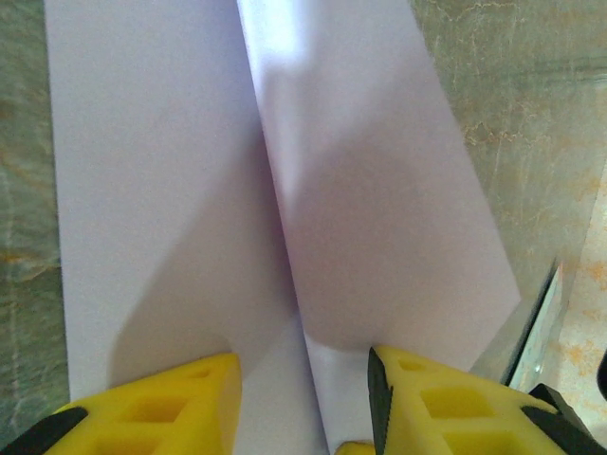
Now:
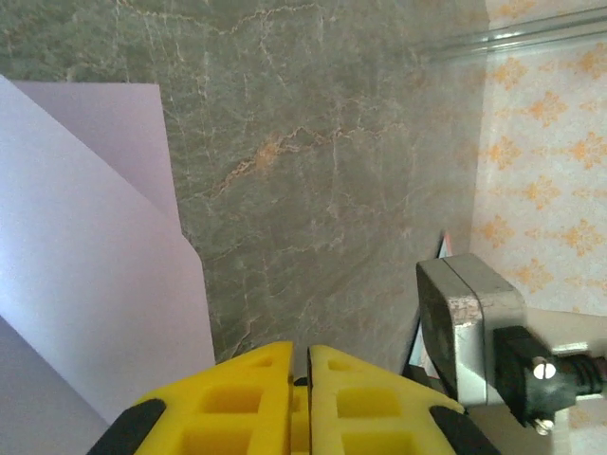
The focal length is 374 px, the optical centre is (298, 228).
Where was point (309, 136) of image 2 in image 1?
[485, 131]
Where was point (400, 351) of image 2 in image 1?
[503, 372]
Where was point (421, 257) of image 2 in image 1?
[536, 281]
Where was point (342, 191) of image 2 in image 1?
[496, 193]
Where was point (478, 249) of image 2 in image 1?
[581, 288]
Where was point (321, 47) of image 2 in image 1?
[510, 47]
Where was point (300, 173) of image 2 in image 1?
[472, 167]
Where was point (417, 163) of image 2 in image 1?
[552, 181]
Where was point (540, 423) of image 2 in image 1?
moved
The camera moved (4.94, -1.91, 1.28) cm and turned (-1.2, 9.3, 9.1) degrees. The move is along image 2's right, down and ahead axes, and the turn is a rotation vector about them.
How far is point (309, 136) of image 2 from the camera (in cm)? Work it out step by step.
Same point in image 1: (485, 131)
Lens distortion: small
Corrected for the turn = (485, 131) rotated by (1.2, -9.3, -9.1) degrees = (399, 107)
Parallax in x = 399 - 309 = 90 px
Pixels from centre = 399 - 298 = 101 px
Depth = (focal length × move right - pixels from centre × move ahead) / parallax = (374 × 4.94 - 101 × 1.28) / 90 = (1847.56 - 129.28) / 90 = 1718.28 / 90 = 19.1 cm
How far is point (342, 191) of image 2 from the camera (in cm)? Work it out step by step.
Same point in image 1: (496, 193)
Lens distortion: small
Corrected for the turn = (496, 193) rotated by (1.2, -9.3, -9.1) degrees = (417, 163)
Parallax in x = 417 - 342 = 75 px
Pixels from centre = 417 - 298 = 119 px
Depth = (focal length × move right - pixels from centre × move ahead) / parallax = (374 × 4.94 - 119 × 1.28) / 75 = (1847.56 - 152.32) / 75 = 1695.24 / 75 = 22.6 cm
